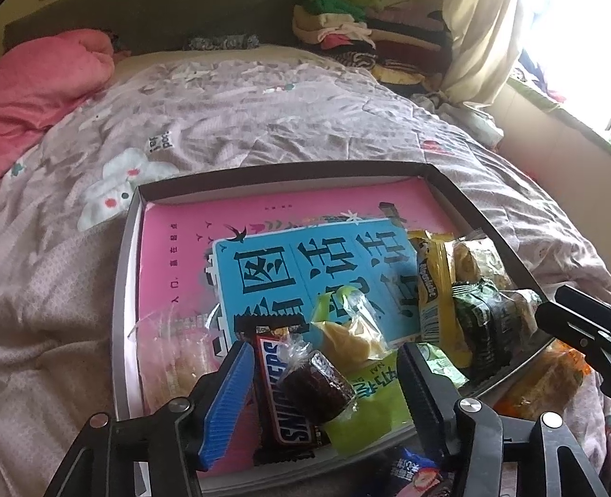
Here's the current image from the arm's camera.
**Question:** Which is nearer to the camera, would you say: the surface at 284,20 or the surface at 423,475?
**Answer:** the surface at 423,475

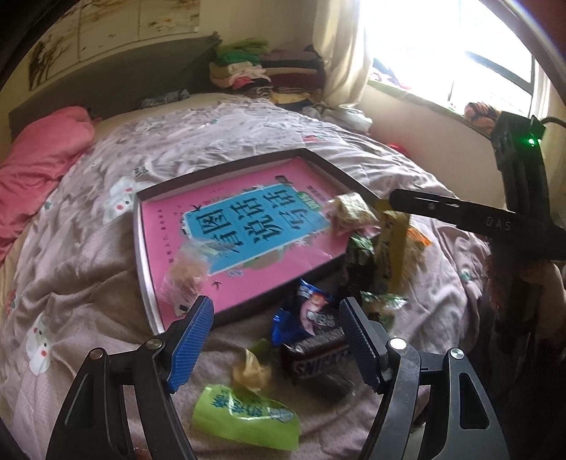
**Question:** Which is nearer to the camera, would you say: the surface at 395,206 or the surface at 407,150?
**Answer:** the surface at 395,206

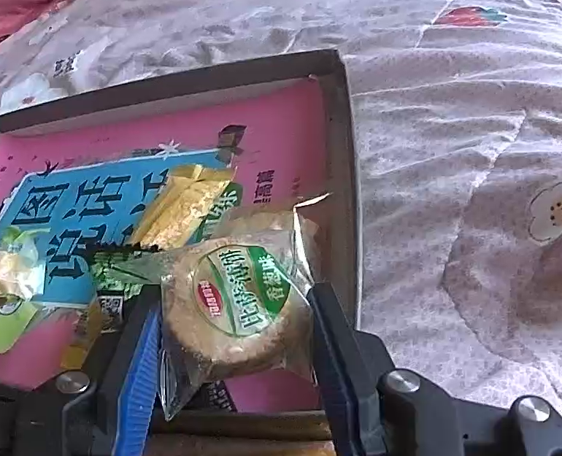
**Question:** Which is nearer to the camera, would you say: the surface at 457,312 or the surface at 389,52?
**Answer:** the surface at 457,312

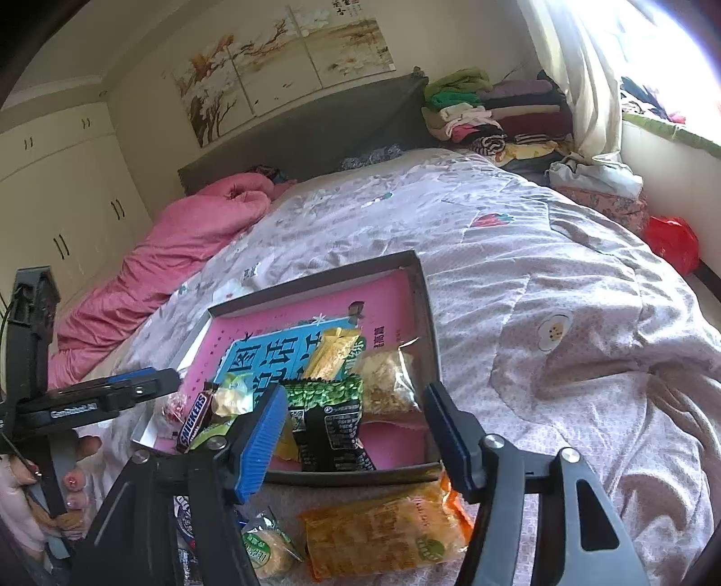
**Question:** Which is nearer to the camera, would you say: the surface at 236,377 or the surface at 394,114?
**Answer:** the surface at 236,377

